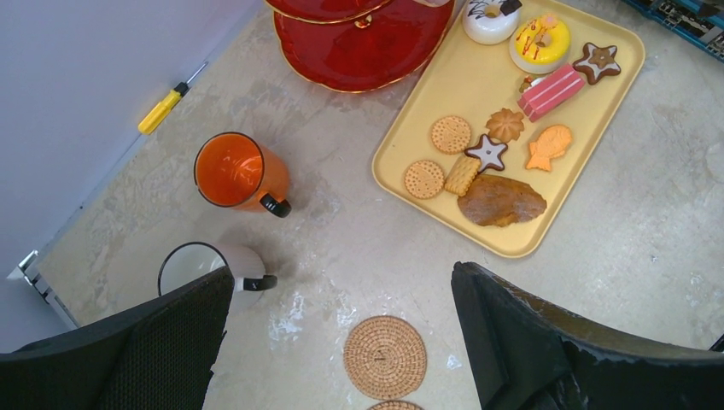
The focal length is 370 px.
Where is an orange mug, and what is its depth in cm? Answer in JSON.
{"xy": [240, 171], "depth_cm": 49.2}
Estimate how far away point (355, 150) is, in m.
0.482
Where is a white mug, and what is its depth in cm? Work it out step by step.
Pixel: (197, 258)
Edges: (162, 264), (277, 282)
Size in the image = sqrt((277 - 162)^2 + (282 - 264)^2) = 116 px
True size: about 12.7 cm
Depth = focal length * true size / size in the image = 370 * 12.7 / 116 = 40.5 cm
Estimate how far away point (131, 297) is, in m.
0.513
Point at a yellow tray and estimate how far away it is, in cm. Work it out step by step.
Pixel: (469, 84)
Edges: (429, 65), (589, 157)
Size in the image = sqrt((589 - 429)^2 + (157 - 65)^2) = 185 px
True size: about 22.4 cm
Depth = focal length * true size / size in the image = 370 * 22.4 / 185 = 44.8 cm
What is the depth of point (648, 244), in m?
0.409
